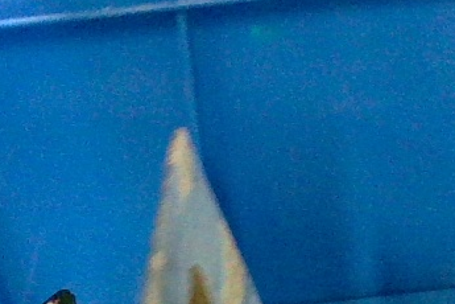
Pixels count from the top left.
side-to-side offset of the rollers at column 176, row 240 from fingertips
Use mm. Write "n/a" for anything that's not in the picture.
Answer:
n/a
Find the big bin and give the pixel. Write "n/a" for anything that's not in the picture.
Answer:
column 373, row 110
